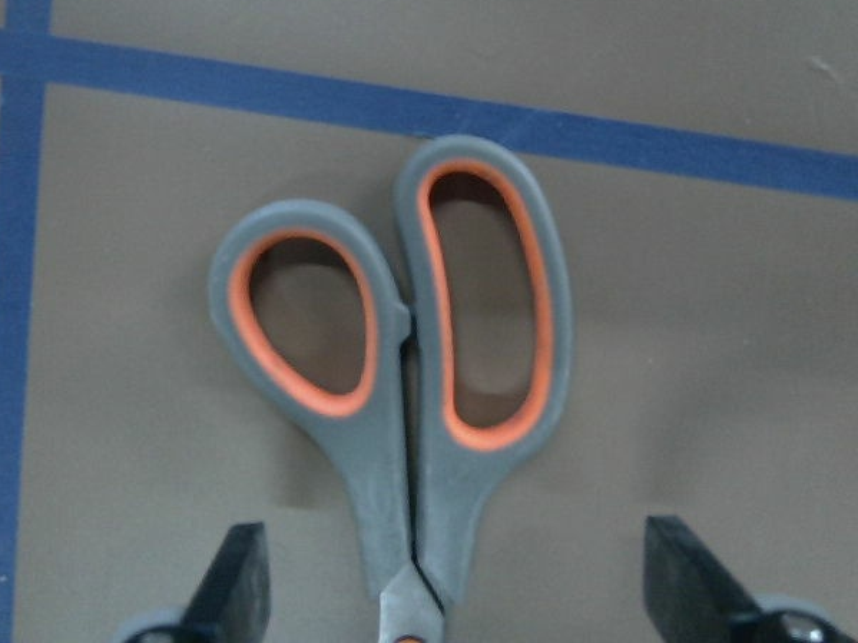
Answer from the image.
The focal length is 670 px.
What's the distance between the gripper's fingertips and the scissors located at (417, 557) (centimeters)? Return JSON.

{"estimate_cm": 1.0}

